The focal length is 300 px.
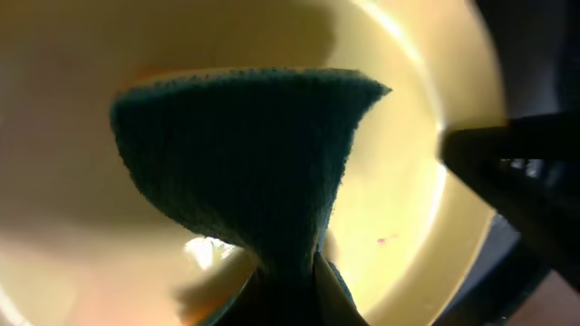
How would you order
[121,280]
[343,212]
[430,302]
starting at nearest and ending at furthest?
[121,280] → [343,212] → [430,302]

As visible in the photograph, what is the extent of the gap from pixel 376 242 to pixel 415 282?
36 millimetres

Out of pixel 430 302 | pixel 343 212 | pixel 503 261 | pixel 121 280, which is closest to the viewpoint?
pixel 121 280

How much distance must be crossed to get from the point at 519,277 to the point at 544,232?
131 millimetres

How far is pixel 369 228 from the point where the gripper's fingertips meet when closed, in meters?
0.052

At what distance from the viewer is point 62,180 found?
8.5 centimetres

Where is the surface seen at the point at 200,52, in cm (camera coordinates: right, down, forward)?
(-2.7, -3.3, 8.7)

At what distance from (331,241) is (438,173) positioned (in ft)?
0.190

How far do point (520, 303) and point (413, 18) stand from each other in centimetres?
21.7

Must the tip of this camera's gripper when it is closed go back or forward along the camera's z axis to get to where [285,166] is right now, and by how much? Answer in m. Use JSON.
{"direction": "back", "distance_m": 0.023}

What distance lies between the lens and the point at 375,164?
122 mm

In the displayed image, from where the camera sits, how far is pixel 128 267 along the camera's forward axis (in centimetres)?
10.2

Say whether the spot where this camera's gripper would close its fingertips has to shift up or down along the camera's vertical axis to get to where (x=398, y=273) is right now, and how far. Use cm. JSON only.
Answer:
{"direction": "down", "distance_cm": 2.3}

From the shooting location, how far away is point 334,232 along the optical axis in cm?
12.8

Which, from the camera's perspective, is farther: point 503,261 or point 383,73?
point 503,261

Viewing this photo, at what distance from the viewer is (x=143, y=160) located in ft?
0.264

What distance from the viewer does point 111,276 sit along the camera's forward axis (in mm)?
101

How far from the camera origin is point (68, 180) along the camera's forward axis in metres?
0.086

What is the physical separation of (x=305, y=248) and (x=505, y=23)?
121mm

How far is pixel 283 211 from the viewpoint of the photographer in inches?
2.93

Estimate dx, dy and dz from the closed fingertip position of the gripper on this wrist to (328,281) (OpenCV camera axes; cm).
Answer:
(1.0, -0.5, -2.3)

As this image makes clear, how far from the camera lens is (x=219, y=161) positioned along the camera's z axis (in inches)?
2.90

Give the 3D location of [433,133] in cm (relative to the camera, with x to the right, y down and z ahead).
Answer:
(6.0, -1.3, 12.4)

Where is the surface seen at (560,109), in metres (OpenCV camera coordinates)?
(0.134, -0.027, 0.145)

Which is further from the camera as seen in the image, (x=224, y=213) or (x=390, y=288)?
(x=390, y=288)

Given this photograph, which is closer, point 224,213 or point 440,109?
point 224,213

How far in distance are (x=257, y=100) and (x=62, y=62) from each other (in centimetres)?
5.2
